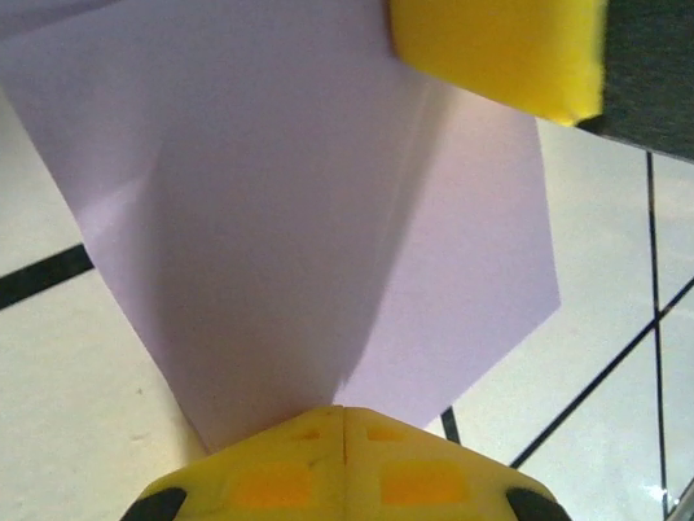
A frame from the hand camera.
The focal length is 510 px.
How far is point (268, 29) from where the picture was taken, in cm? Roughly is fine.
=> Depth: 8 centimeters.
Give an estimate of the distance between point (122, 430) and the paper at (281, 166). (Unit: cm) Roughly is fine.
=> I'd say 5 centimeters.
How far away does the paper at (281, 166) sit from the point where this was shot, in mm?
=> The camera is 83 millimeters from the paper at (281, 166).
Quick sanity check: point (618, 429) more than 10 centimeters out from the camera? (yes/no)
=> Yes
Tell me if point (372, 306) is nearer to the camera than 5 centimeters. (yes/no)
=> No
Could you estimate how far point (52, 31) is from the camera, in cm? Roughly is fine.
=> I'd estimate 6 centimeters.
